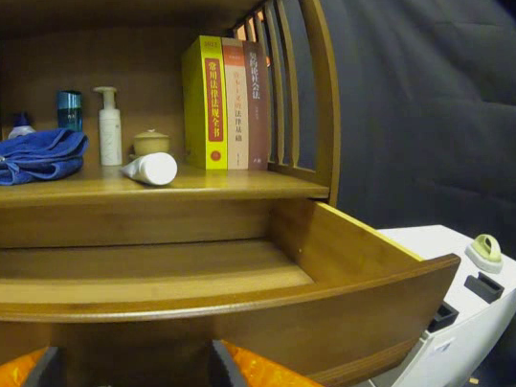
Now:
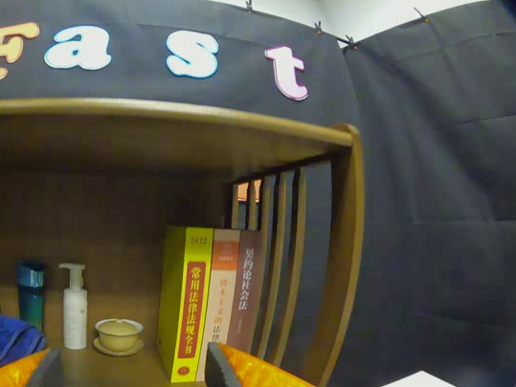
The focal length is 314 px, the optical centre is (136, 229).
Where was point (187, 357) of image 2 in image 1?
[216, 141]
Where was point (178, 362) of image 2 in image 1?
[209, 147]
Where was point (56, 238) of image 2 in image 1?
[89, 75]
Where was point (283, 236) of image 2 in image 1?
[276, 43]
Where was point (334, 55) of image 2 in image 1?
out of view
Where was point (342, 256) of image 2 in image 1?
[312, 25]
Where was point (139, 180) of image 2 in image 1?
[154, 28]
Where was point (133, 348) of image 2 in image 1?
hidden
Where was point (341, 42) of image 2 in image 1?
out of view
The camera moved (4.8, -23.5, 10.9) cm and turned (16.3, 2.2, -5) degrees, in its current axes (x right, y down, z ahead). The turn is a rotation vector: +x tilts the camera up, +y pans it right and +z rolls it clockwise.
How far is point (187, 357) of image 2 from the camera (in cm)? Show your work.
In image 1: (216, 141)
Lens distortion: too large to triangulate
Estimated depth ≈ 43.6 cm
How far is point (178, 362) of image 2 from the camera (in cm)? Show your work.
In image 1: (209, 147)
Lens distortion: too large to triangulate
Estimated depth ≈ 43.6 cm
